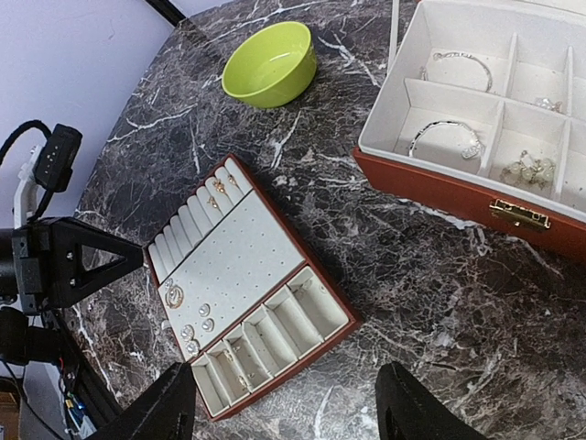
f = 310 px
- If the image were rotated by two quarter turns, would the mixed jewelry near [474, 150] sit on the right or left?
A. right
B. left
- B.
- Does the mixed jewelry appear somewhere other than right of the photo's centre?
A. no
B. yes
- A.
